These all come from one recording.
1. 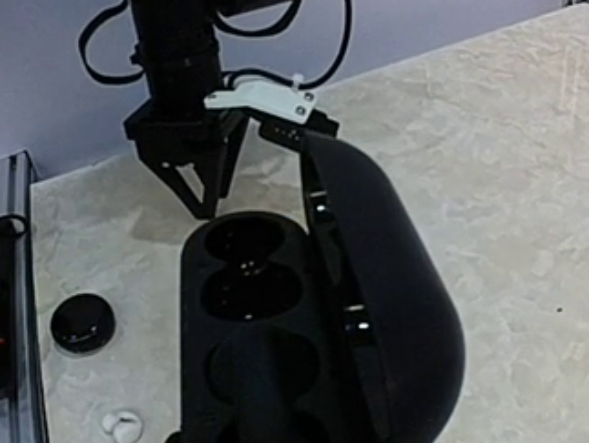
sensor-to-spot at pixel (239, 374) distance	3.3 inches.
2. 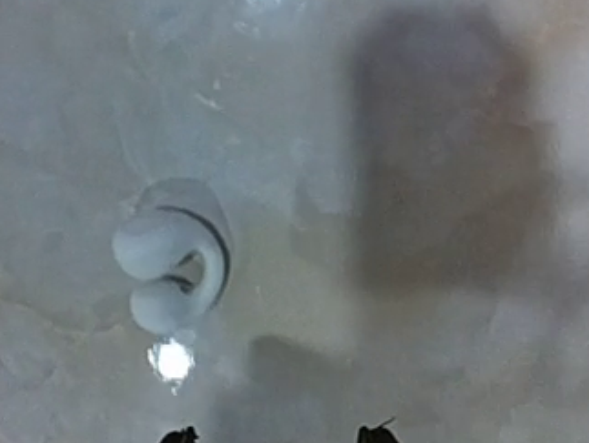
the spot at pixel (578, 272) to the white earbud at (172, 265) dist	3.6 inches.
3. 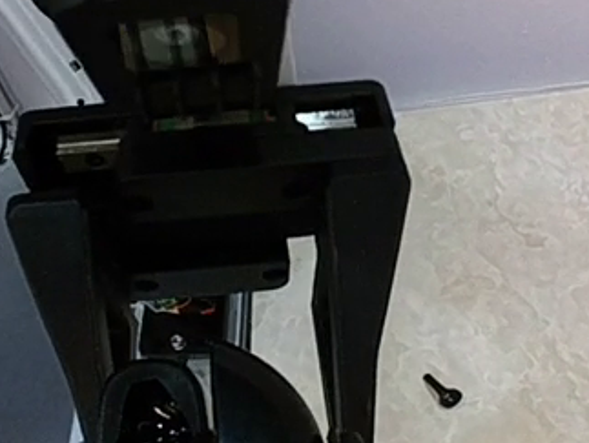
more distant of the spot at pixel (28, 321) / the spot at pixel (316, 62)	The spot at pixel (316, 62).
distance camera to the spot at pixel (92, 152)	6.0 inches.
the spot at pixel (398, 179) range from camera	5.9 inches.
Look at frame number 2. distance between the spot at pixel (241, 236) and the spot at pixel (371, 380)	1.8 inches.
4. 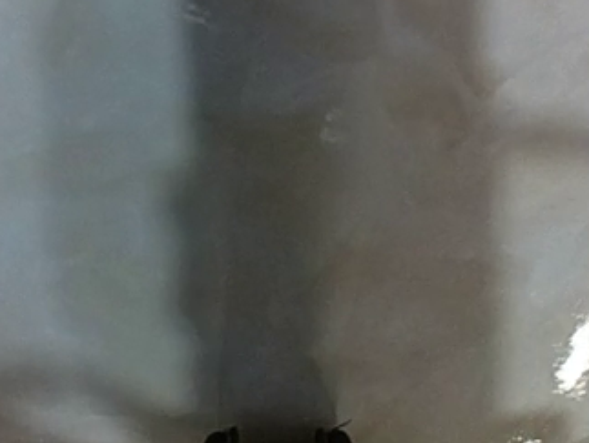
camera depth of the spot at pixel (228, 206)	3.3 inches.
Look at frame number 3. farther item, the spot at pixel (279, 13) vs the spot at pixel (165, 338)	The spot at pixel (165, 338).
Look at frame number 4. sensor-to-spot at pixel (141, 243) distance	3.4 inches.
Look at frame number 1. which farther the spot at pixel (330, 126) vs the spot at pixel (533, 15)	The spot at pixel (533, 15).
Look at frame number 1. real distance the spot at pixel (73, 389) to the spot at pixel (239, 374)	14.6 inches.
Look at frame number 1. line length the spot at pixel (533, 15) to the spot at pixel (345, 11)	11.6 inches.
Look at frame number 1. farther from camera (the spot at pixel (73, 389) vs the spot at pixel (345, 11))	The spot at pixel (345, 11).
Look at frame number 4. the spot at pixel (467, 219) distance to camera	3.3 inches.
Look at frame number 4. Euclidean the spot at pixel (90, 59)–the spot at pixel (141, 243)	1.1 inches.
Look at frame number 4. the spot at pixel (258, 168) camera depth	3.2 inches.
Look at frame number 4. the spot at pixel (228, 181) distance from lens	3.2 inches.
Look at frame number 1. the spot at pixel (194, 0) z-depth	15.8 inches.
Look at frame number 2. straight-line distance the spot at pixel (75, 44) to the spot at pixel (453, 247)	3.7 inches.
